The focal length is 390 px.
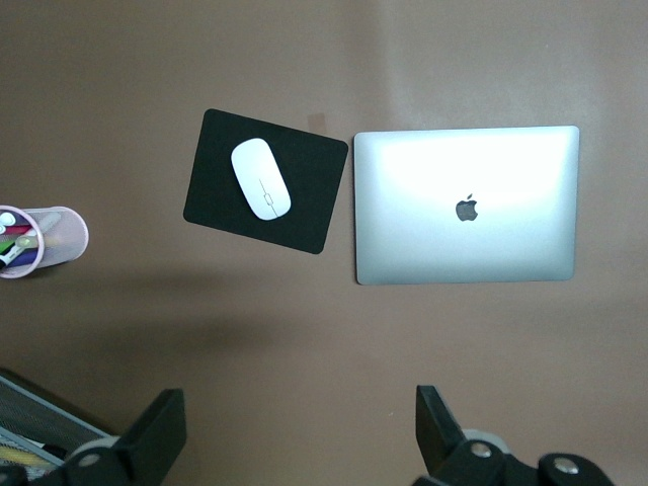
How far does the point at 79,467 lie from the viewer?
100 mm

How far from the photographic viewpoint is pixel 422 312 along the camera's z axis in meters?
0.56

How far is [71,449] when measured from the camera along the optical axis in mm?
574

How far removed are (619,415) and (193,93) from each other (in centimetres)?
76.3

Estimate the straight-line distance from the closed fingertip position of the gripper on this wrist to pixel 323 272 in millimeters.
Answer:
397

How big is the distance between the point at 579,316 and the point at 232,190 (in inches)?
20.58

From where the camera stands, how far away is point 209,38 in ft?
1.74

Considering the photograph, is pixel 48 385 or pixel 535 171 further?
pixel 48 385

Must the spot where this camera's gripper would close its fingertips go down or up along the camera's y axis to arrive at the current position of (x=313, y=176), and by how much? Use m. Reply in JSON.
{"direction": "up", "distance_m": 0.160}

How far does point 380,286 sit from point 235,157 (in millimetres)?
268

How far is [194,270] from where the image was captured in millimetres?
568

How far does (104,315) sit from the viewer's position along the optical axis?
1.912 ft

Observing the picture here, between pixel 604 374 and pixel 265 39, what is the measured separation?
67.0 cm

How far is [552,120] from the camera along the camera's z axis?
0.52 meters

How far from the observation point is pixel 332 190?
546mm

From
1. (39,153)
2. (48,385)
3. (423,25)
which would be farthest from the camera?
(48,385)

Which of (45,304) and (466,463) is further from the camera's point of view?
(45,304)

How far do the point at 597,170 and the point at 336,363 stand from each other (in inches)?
17.74

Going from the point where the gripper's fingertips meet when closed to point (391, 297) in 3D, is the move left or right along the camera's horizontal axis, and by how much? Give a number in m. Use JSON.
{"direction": "right", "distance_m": 0.102}

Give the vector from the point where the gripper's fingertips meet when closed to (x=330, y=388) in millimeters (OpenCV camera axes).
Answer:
(15, 147, 417)

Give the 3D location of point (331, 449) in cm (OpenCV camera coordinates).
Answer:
(0.7, 30.6, 59.2)

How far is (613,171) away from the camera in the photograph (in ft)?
1.73

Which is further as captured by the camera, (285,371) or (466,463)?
(285,371)

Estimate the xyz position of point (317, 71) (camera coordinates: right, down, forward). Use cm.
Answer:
(-1.3, -23.8, 52.8)

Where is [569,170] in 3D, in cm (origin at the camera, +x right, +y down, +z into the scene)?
(32.6, -10.3, 52.3)

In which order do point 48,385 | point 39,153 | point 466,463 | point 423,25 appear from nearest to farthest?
point 466,463 → point 423,25 → point 39,153 → point 48,385

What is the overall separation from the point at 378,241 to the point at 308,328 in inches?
6.38
